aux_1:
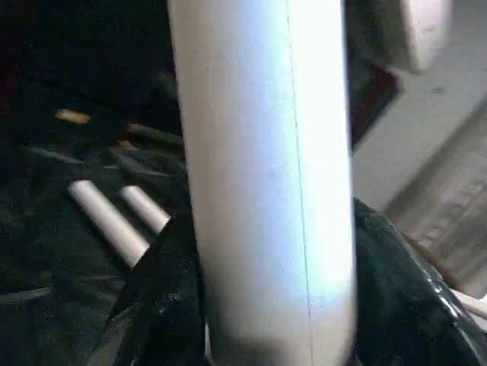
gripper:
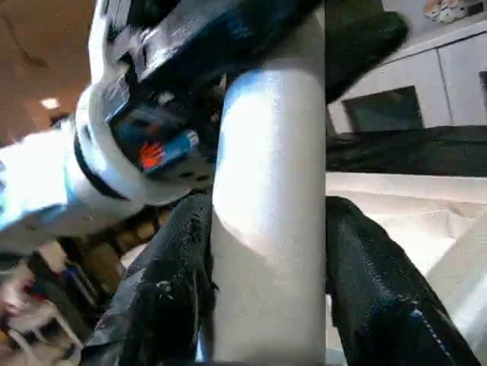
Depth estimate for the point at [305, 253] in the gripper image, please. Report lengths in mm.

83 mm

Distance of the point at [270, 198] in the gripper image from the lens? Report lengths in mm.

85 mm

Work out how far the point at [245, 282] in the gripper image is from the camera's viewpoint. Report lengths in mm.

79 mm

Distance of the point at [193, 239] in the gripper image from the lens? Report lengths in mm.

78 mm

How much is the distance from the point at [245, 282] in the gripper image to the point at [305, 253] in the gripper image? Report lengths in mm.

19 mm

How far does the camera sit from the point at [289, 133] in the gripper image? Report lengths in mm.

93 mm

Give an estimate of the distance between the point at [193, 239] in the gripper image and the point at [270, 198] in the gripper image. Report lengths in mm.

24 mm

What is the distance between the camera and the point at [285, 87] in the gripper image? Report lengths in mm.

100 mm

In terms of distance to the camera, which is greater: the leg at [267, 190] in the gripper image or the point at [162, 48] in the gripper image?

the point at [162, 48] in the gripper image

